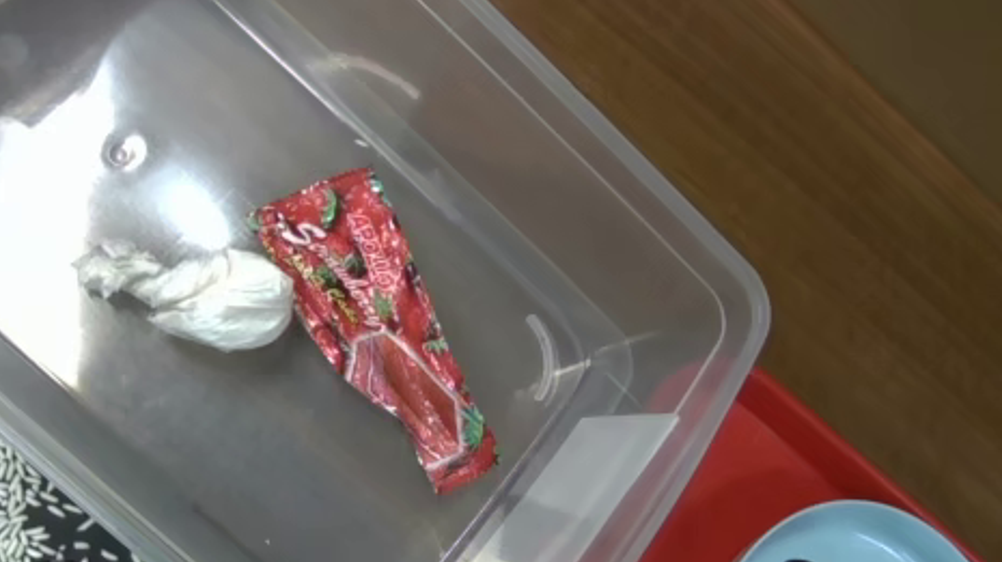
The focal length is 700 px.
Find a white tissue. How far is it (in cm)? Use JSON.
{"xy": [216, 298], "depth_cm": 24.5}
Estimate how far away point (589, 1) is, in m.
0.371
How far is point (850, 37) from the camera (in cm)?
41.6
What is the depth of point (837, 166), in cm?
39.6
